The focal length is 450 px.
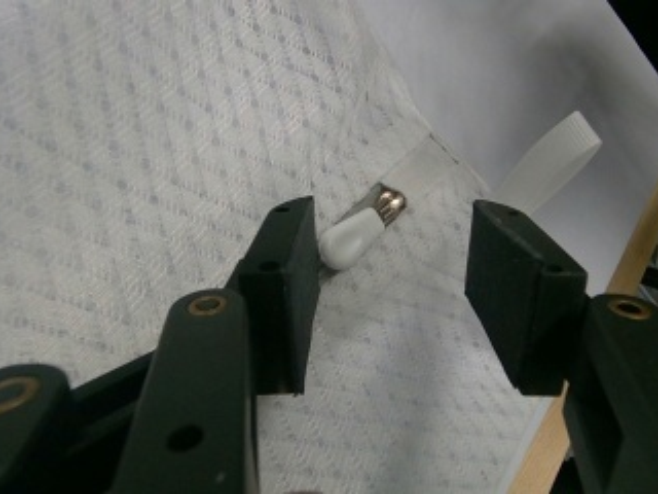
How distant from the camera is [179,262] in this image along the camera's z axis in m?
0.107

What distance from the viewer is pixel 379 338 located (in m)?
0.124

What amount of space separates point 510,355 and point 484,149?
0.318 feet

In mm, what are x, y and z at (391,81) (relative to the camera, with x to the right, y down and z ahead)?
(21, -54, 144)

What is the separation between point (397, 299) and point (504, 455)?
0.060 metres

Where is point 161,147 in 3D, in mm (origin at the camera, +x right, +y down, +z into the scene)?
(-40, -24, 112)

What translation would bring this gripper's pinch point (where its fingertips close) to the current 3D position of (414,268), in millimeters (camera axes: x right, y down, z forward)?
(7, 5, 24)

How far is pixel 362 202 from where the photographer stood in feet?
0.430

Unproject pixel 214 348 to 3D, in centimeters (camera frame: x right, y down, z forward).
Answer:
(-1.6, 1.4, 6.3)

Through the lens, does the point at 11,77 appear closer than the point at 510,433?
Yes

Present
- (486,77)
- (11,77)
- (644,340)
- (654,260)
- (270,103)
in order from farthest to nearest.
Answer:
(654,260), (486,77), (270,103), (11,77), (644,340)

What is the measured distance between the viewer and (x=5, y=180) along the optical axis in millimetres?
97

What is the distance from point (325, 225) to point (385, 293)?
0.085ft

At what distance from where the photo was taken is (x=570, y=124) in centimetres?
11.2

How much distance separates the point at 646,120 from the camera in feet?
0.718

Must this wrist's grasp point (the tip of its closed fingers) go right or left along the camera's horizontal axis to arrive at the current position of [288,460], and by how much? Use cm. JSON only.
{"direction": "left", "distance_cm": 2.8}

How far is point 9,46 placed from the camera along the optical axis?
0.336 ft

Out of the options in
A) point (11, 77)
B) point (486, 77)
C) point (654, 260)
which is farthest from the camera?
point (654, 260)

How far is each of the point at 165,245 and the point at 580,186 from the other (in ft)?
0.538

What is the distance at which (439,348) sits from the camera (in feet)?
0.434

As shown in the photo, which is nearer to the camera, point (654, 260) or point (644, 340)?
point (644, 340)

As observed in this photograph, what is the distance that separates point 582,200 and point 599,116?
5.2 centimetres

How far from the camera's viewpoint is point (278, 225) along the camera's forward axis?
91 mm

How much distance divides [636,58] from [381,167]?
194 millimetres

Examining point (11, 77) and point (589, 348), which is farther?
point (11, 77)

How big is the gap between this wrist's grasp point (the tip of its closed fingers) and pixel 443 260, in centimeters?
3.4

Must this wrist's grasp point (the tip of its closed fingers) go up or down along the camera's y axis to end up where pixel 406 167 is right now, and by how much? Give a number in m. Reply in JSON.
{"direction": "up", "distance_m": 0.027}
